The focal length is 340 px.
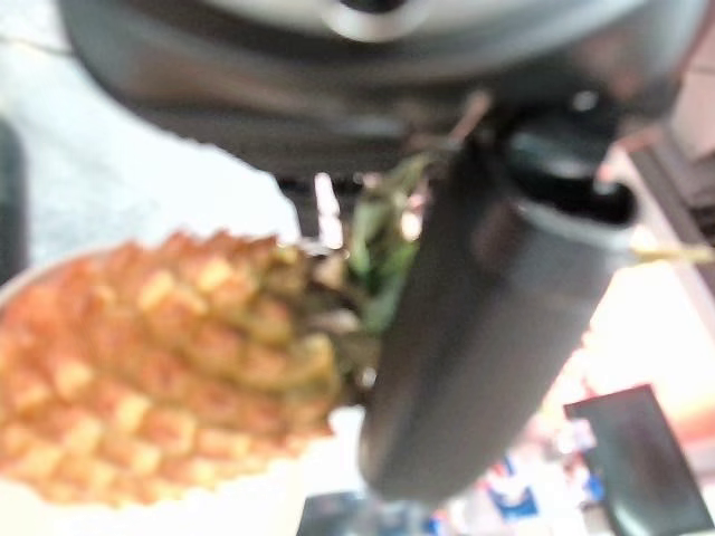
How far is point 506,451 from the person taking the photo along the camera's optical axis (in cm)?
8.4

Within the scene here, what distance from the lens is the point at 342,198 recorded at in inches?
4.24

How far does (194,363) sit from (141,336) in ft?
0.06

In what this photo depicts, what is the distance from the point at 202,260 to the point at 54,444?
0.07 m

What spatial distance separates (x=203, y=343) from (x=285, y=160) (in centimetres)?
6.4

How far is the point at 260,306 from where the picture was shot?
10.2 cm

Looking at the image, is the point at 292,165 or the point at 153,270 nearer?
the point at 292,165

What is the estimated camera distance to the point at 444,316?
0.206 ft

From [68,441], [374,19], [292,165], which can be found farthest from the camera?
[68,441]

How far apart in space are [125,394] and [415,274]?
91 millimetres

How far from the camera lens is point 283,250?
0.11m

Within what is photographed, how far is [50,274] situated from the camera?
4.30 inches

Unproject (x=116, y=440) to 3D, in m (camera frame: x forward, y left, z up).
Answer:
(0.099, 0.076, -0.047)

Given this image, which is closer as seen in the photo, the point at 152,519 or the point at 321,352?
the point at 321,352

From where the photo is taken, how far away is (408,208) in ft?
0.33

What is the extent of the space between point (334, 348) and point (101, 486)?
3.33 inches

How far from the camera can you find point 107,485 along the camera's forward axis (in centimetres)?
10.3

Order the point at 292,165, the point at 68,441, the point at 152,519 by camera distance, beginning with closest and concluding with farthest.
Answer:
the point at 292,165
the point at 68,441
the point at 152,519

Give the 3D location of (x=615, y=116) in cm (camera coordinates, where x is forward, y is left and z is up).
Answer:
(5.1, -3.6, 2.5)

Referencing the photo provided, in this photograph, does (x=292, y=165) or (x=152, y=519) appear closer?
(x=292, y=165)

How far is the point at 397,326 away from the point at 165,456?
0.08m

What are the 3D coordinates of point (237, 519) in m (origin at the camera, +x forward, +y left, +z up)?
(0.182, 0.074, -0.129)

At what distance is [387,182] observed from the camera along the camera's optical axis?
0.10m
